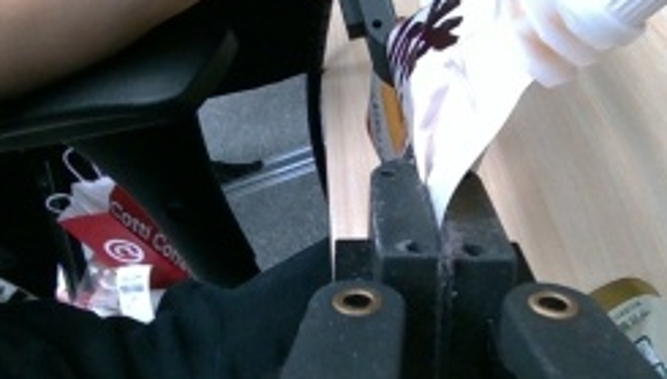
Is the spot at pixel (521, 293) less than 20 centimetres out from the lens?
yes
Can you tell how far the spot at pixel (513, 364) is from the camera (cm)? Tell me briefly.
From the lens, the spot at pixel (513, 364) is about 6.6 centimetres away.
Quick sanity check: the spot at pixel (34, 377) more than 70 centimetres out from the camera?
no
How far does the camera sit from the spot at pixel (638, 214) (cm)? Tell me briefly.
Along the camera's viewing axis, the spot at pixel (638, 214) is 23.6 centimetres out.
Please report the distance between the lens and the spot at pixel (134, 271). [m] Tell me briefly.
Relative to the camera, the spot at pixel (134, 271) sits at a depth of 1.210 metres.
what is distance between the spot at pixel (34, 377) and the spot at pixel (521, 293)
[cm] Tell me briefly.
From the spot at pixel (34, 377) to the spot at pixel (521, 293) it is 30.4 centimetres.
